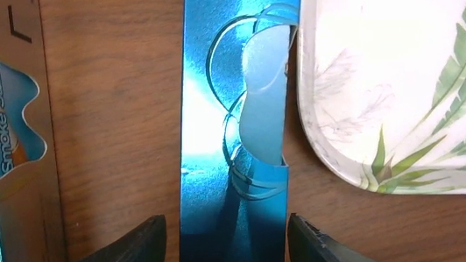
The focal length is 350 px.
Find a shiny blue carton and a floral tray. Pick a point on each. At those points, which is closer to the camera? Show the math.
Shiny blue carton: at (241, 11), depth ≈ 12.0 cm
Floral tray: at (400, 46), depth ≈ 15.9 cm
Compare the depths: 12.0 < 15.9
Answer: shiny blue carton
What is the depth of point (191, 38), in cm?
12.0
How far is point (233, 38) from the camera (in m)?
0.121
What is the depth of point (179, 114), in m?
0.164
